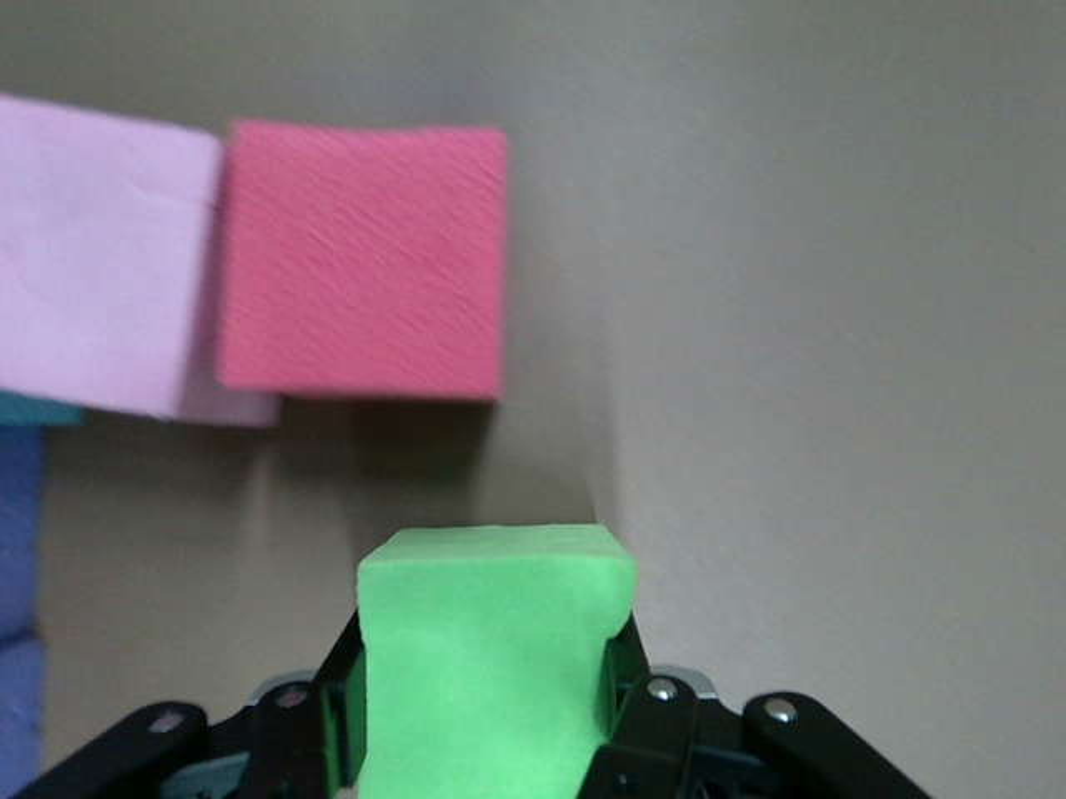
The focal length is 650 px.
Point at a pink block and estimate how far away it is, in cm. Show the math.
Position in the image: (363, 237)
Endpoints: (225, 256), (501, 265)
Size in pixels = sqrt((501 - 225)**2 + (265 - 256)**2) = 276 px
Physical size ~ 5.9 cm
Depth = focal length * physical size / size in pixels = 650 * 5.9 / 276 = 13.9 cm
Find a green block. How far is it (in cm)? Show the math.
Position in the image: (490, 623)
Endpoints: (367, 661), (602, 661)
Size in pixels = 602 - 367 = 235 px
Physical size ~ 4.8 cm
Depth = focal length * physical size / size in pixels = 650 * 4.8 / 235 = 13.3 cm
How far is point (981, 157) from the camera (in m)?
0.206
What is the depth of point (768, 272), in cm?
20.3
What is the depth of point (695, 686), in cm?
11.5
